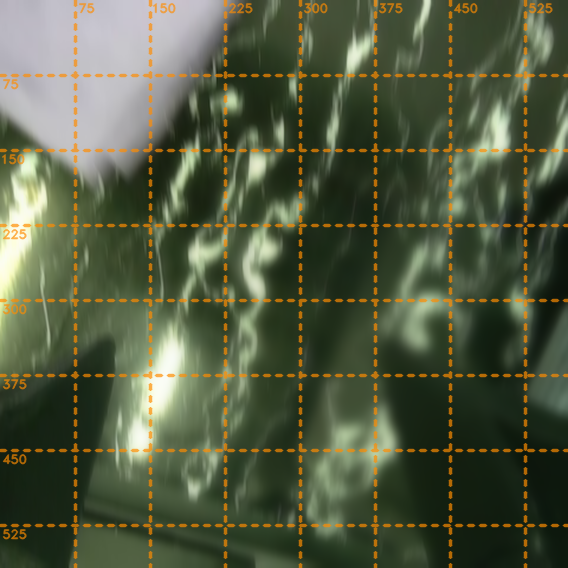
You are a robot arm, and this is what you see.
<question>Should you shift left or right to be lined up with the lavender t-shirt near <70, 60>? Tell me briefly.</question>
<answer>Left, I think.</answer>
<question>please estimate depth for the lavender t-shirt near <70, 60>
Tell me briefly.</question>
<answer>Close to 29.1 centimeters.</answer>
